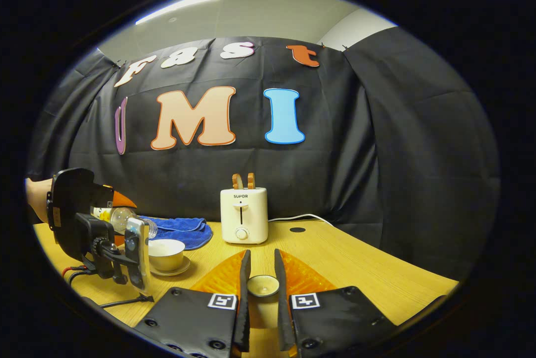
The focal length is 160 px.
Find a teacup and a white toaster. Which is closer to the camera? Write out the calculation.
Teacup: at (166, 247), depth ≈ 24.6 cm
White toaster: at (242, 202), depth ≈ 42.0 cm
Comparison: 24.6 < 42.0
Closer: teacup
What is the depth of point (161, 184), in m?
0.624
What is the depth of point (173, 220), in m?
0.514
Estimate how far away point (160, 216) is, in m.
0.656
